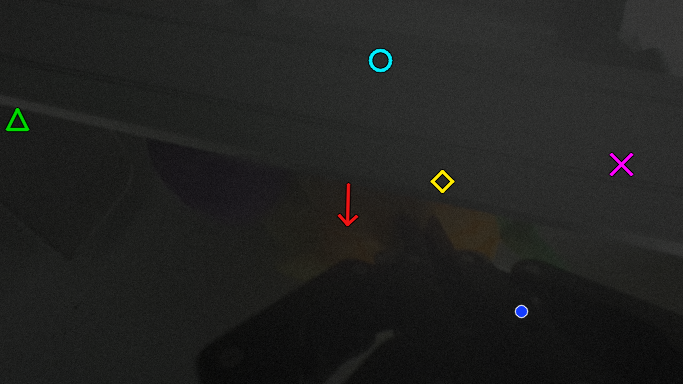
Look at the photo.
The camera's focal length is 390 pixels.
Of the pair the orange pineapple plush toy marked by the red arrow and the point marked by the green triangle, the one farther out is the point marked by the green triangle.
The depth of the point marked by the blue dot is 9.4 cm.
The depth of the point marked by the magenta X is 13.1 cm.
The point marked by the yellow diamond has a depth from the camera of 12.7 cm.
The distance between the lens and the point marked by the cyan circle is 16.6 cm.
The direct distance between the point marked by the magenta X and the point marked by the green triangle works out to 27.4 cm.
